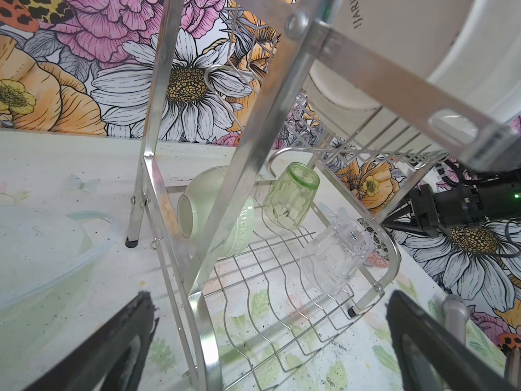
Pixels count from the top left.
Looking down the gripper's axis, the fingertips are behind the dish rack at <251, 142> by 0.050 meters.
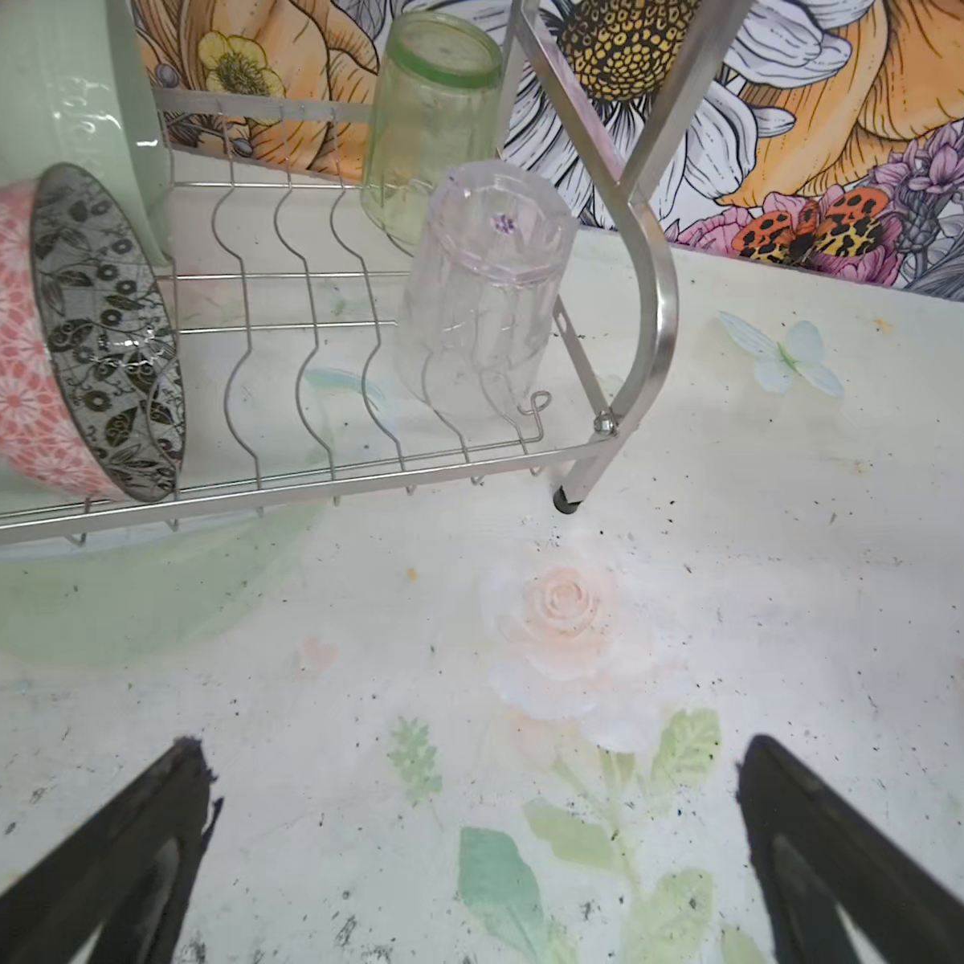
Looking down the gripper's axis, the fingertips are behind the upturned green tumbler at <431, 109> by 0.275 meters.
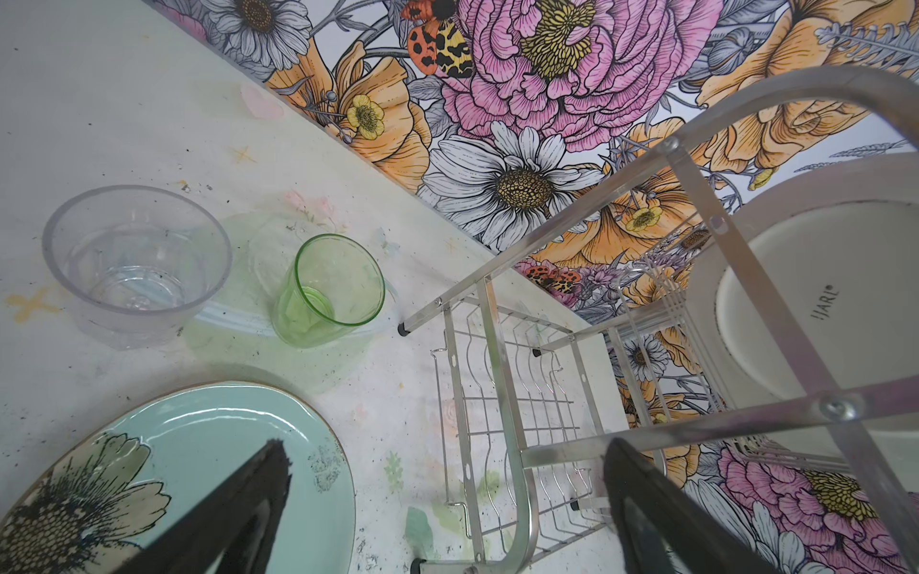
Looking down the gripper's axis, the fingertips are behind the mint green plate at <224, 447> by 0.106 meters.
